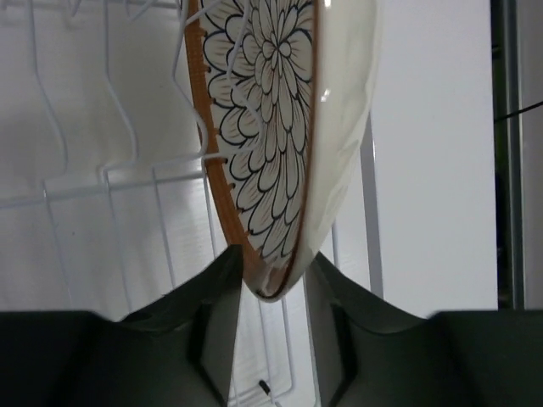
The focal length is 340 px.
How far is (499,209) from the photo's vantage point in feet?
2.185

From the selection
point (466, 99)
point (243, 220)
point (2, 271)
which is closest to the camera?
point (243, 220)

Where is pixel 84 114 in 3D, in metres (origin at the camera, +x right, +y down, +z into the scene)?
(-0.122, -0.059, 0.209)

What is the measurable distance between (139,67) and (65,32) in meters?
0.044

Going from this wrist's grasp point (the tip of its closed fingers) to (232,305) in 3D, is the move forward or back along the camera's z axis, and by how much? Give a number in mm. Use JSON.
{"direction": "back", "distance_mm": 25}

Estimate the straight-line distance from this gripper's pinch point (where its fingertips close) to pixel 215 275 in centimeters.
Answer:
4.5

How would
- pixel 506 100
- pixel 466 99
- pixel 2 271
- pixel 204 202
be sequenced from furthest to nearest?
pixel 506 100, pixel 466 99, pixel 204 202, pixel 2 271

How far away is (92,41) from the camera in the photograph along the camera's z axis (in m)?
0.208

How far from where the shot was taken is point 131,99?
0.727ft

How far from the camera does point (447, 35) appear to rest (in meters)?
0.384

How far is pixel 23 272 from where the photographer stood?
0.200 metres

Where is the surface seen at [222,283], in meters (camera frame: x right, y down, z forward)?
(-0.017, 0.023, 0.101)

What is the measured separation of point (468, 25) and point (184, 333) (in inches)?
19.30

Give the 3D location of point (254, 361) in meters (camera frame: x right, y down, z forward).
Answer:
(-0.020, 0.133, 0.287)

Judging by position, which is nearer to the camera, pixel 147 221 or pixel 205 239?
pixel 147 221

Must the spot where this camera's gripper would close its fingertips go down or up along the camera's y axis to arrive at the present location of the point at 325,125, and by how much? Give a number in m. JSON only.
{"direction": "up", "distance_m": 0.042}

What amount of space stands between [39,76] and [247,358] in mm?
252

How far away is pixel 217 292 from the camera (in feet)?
0.308

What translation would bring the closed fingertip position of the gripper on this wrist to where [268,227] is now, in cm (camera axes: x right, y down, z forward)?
(-0.1, -1.3, -0.2)

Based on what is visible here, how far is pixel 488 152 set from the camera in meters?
0.447

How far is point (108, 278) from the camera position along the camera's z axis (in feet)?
0.733

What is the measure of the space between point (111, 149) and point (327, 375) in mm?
196

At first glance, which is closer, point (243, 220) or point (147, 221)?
point (243, 220)

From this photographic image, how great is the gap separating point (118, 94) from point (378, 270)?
29.1cm

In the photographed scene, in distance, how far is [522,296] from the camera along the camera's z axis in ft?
2.185

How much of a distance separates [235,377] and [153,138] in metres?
0.204

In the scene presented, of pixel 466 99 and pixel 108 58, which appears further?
pixel 466 99
